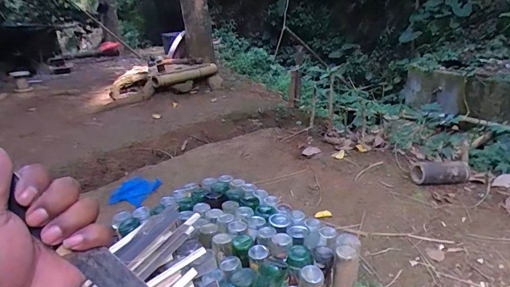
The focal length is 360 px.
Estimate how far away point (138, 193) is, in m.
1.822
